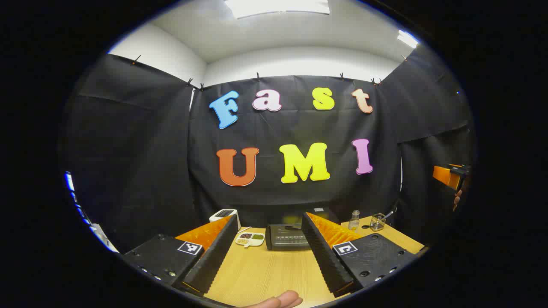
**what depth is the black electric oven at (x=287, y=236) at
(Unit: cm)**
55 centimeters

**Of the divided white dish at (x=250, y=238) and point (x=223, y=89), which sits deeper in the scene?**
point (x=223, y=89)

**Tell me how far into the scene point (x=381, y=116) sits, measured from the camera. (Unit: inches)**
31 inches

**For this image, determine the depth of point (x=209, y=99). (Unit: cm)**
96 centimeters

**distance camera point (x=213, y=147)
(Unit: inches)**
36 inches

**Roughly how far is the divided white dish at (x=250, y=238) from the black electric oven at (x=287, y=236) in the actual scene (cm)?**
20 centimeters

